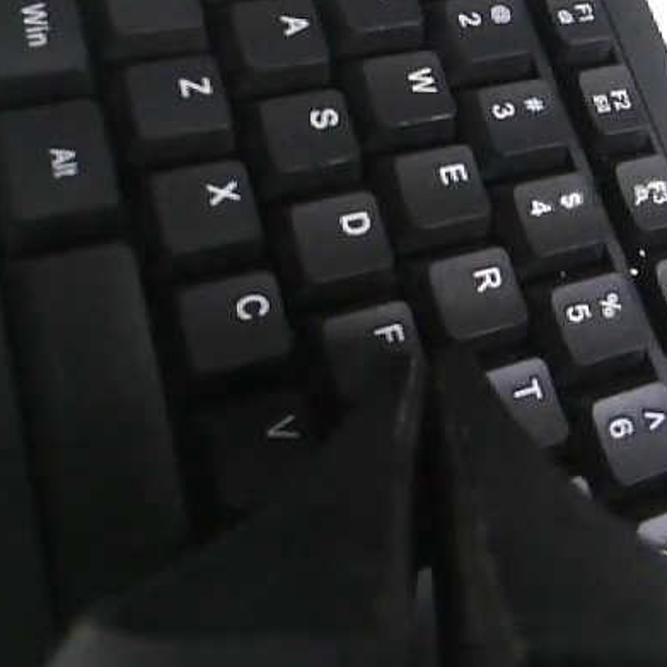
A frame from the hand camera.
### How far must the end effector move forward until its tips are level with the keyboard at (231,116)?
3.6 centimetres.

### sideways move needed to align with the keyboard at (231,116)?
Left by 3.2 centimetres.

